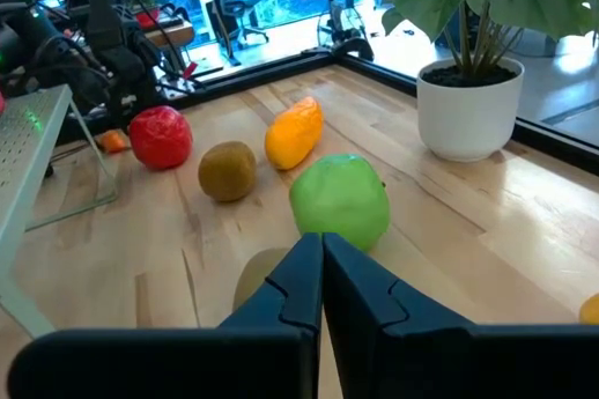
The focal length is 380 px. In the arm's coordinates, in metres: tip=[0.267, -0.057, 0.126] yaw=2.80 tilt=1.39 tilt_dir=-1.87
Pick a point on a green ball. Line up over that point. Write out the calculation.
Green ball: pixel (338, 198)
Spot straight below the gripper: below the picture
Gap right in the picture ≈ 0.006 m
Gap up in the picture ≈ 0.138 m
Picture right, in the arm's axes = (cos(yaw), sin(yaw)) = (cos(2.80), sin(2.80)) = (-0.942, 0.335)
Picture up, in the arm's axes = (-sin(yaw), cos(yaw)) = (-0.335, -0.942)
Move = gap right · picture right + gap up · picture up = 0.006 · (-0.942, 0.335) + 0.138 · (-0.335, -0.942) = (-0.052, -0.128) m
New position = tip + move = (0.267, -0.057) + (-0.052, -0.128) = (0.215, -0.185) m
Distance to move = √((-0.052)² + (-0.128)²) = 0.138 m
Lined up before moving (within 0.02 m)? 0.138 ≥ 0.02, so no
